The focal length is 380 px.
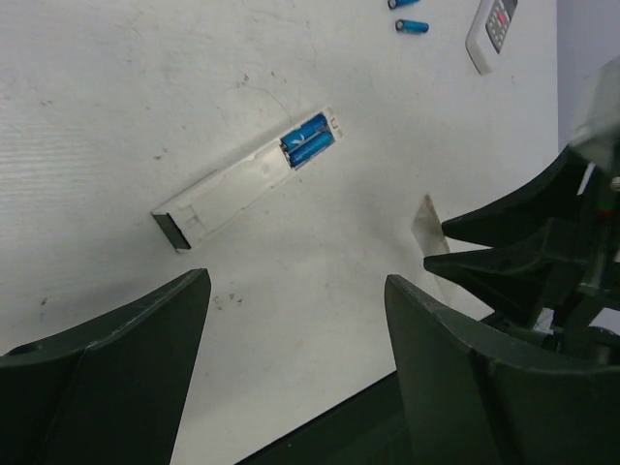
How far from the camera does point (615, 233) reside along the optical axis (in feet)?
0.55

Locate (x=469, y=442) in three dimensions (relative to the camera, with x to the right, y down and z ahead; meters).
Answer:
(0.031, 0.039, 0.072)

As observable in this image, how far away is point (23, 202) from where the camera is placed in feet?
0.60

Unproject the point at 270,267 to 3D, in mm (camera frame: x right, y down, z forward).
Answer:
(-27, 23, 280)

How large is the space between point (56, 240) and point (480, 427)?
20.6 centimetres

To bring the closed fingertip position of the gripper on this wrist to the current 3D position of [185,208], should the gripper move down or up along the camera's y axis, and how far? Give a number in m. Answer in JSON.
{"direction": "up", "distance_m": 0.033}

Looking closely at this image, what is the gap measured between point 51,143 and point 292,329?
19.7 centimetres

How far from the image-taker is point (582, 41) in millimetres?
634

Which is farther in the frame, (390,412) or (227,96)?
(390,412)

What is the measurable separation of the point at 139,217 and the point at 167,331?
13.0 centimetres

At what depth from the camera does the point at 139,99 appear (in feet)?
0.71

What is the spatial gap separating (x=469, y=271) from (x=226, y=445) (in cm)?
20.3

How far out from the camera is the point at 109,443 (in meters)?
0.08

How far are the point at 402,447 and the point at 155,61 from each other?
41.2cm

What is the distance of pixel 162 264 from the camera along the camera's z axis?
229 mm

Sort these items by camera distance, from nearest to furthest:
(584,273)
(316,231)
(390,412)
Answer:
(584,273) → (316,231) → (390,412)

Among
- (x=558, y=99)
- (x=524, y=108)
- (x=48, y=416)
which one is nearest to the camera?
(x=48, y=416)

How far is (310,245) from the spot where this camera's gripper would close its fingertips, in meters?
0.15

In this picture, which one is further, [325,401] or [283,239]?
[325,401]

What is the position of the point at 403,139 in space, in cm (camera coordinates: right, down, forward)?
(9.4, -9.5, 37.4)

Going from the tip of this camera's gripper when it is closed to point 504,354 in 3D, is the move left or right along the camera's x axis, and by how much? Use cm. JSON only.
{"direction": "right", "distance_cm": 4.3}

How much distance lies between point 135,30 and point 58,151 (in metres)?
0.08

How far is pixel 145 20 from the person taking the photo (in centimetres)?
21.7

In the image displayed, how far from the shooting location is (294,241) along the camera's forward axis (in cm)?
29.3

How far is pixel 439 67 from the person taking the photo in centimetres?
41.1

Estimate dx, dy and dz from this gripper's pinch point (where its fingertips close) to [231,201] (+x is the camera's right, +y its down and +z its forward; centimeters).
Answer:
(-4.2, -3.9, 8.2)

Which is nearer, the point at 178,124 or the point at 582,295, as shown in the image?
the point at 582,295
